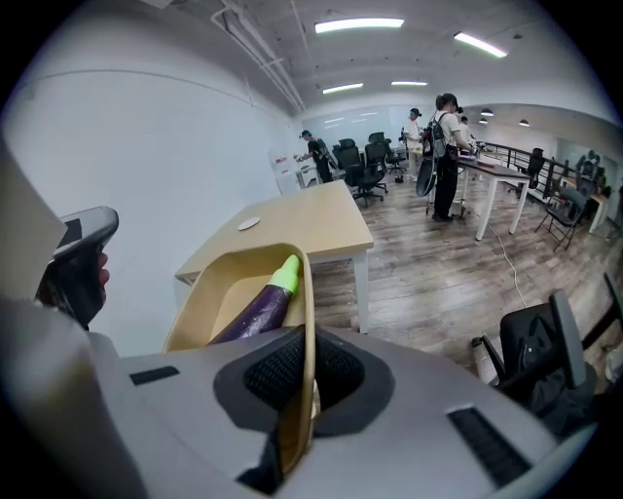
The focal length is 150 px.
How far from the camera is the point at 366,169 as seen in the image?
7.826 ft

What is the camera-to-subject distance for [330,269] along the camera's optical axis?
1386 millimetres

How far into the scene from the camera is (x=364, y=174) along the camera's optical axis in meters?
2.361

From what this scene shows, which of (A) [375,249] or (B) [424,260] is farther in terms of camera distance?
(A) [375,249]

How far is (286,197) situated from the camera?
1.150 meters

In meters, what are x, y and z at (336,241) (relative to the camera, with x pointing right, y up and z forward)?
(0.077, 0.029, 0.451)

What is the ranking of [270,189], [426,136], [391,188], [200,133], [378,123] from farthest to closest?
[378,123] > [391,188] > [270,189] > [426,136] > [200,133]

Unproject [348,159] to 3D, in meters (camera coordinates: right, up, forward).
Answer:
(0.596, 1.491, 2.141)

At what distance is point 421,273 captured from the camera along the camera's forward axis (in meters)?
1.040

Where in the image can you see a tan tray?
(235,261)

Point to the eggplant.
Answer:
(258, 306)

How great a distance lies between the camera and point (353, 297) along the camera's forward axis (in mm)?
1068

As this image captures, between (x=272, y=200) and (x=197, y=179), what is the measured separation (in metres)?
0.620

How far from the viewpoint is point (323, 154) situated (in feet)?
9.369

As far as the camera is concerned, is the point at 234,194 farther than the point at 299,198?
Yes

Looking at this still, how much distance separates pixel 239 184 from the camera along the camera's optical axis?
1323 millimetres

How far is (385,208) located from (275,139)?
233.6 cm

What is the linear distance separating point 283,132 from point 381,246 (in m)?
3.340

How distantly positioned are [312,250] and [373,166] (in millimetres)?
2555
